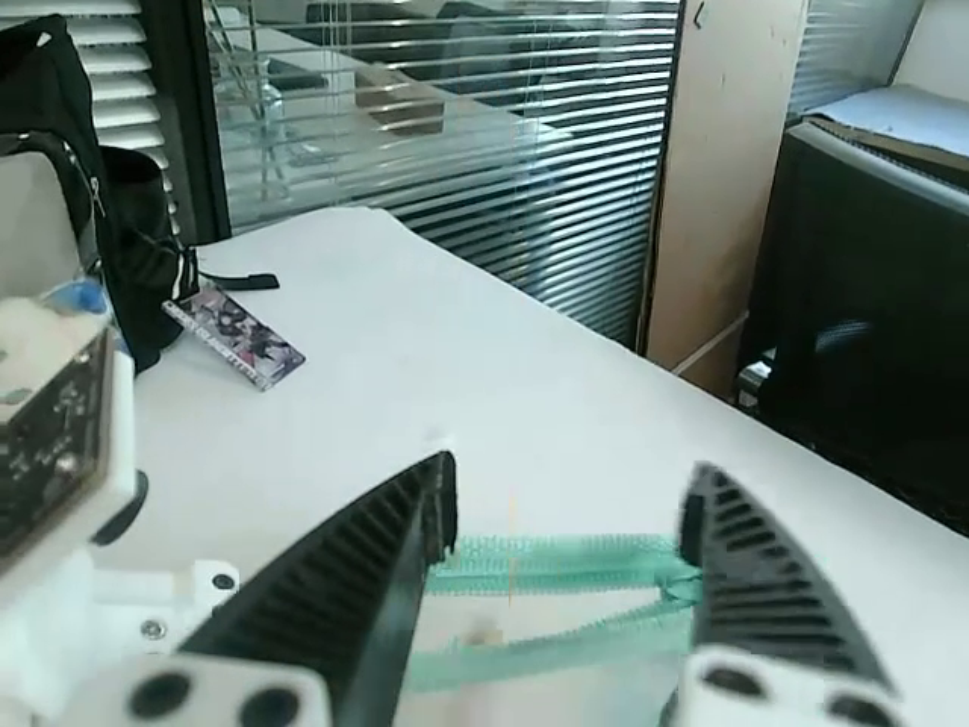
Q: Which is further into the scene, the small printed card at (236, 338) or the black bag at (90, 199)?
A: small printed card
